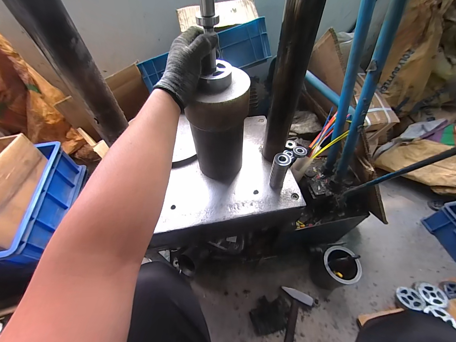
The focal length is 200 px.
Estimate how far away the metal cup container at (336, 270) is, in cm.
73.4
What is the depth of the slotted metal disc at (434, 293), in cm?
71.1
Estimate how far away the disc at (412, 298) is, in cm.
71.0
